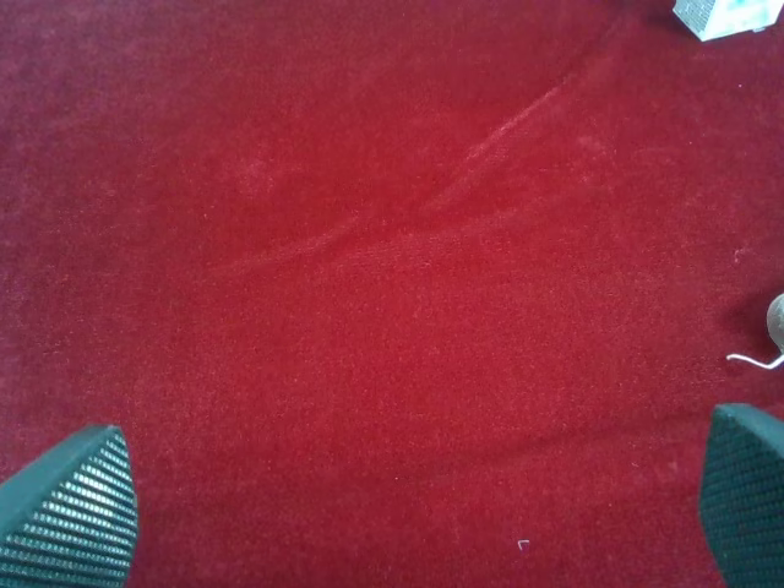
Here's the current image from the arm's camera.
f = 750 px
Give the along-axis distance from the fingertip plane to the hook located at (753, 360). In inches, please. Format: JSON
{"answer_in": 10.0}
